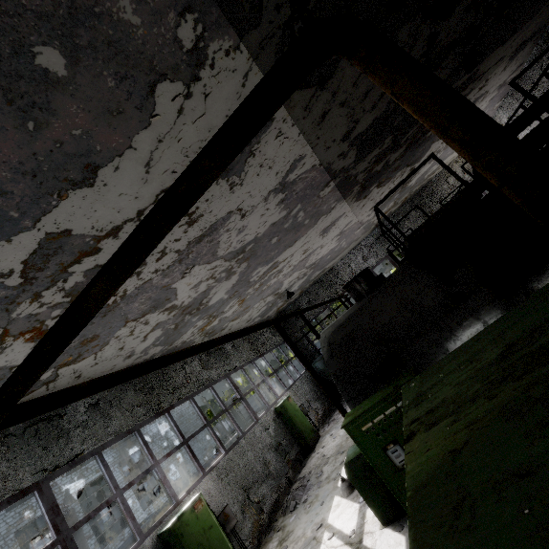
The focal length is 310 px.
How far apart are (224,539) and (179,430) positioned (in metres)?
3.28

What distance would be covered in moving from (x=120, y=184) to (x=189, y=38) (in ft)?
6.61

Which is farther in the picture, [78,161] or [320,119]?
[320,119]

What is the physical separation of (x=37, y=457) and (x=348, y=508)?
7493mm

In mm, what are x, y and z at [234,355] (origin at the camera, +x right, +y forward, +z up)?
(-2021, 15783, -4103)

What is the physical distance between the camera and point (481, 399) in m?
1.34

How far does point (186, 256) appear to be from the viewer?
23.0 feet

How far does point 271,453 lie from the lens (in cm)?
1279

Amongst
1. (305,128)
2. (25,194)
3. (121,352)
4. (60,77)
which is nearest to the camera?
(60,77)

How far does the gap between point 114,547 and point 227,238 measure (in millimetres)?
33148

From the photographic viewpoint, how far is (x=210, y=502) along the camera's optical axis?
30.9 ft

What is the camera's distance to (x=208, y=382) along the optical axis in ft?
42.6

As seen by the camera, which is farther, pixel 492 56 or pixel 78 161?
pixel 492 56

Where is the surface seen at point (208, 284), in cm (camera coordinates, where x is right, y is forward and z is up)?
(-198, 919, -28)

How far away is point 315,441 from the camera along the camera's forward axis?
14834 millimetres

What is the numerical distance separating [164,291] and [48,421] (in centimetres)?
430

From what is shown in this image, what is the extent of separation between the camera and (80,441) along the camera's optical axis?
7977 mm

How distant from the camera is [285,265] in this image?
13.1 m

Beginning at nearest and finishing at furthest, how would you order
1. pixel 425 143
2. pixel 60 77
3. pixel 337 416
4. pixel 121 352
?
pixel 60 77
pixel 121 352
pixel 425 143
pixel 337 416

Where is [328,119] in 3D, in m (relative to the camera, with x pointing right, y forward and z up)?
(1.12, 6.21, 3.21)

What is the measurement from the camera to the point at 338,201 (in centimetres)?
1081

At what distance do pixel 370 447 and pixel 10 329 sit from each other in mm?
6013

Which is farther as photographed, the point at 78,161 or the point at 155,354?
the point at 155,354
